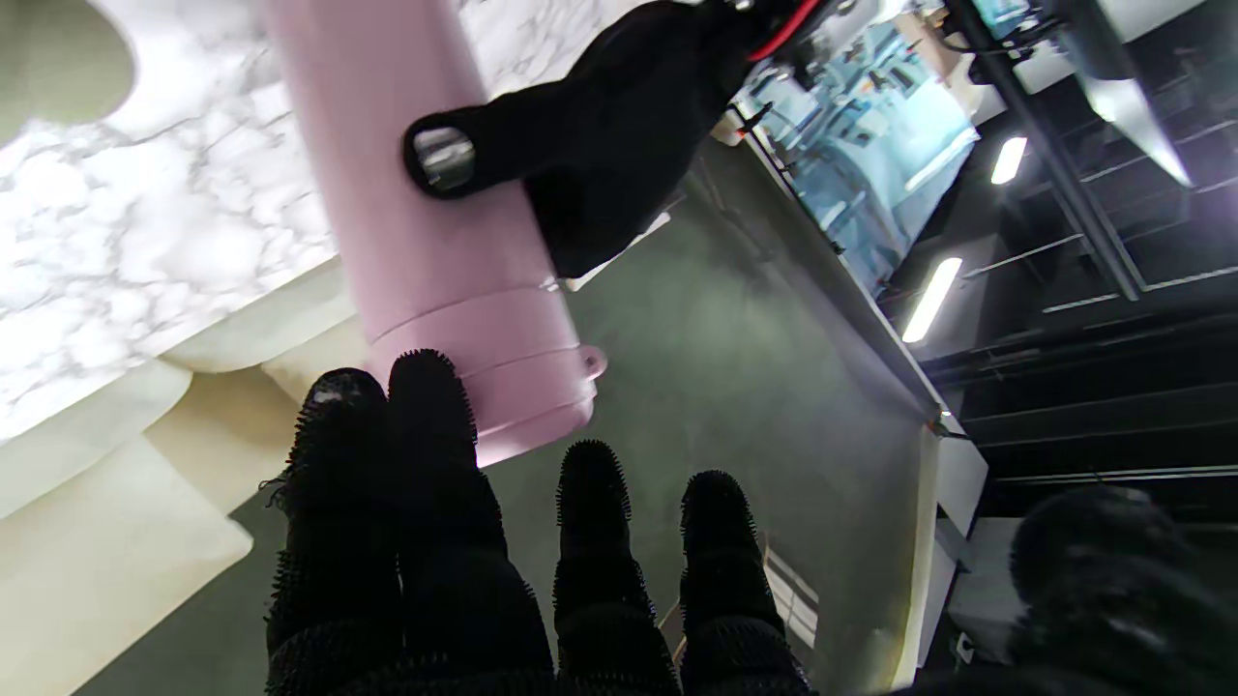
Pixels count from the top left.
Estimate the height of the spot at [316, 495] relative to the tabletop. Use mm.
161

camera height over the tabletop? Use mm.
160

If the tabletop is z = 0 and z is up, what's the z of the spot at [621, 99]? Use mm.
126

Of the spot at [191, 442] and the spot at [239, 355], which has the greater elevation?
spot at [191, 442]

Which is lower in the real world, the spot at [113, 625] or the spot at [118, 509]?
spot at [118, 509]

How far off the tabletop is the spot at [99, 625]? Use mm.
130

